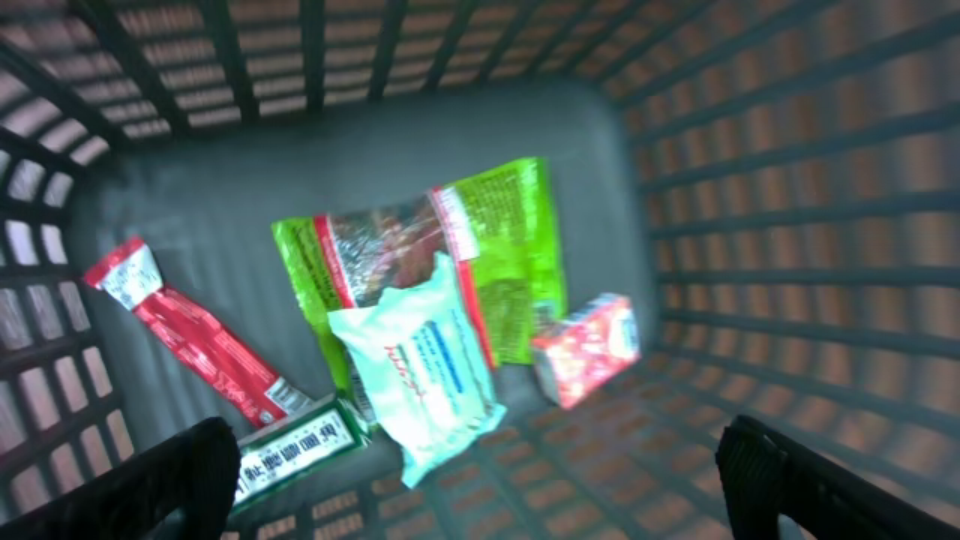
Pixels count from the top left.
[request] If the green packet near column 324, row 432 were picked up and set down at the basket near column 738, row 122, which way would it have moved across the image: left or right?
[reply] Right
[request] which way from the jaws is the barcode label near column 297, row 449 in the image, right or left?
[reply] Left
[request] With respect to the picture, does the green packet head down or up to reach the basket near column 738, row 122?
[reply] Up
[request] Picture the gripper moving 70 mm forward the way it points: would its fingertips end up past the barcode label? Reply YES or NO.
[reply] NO
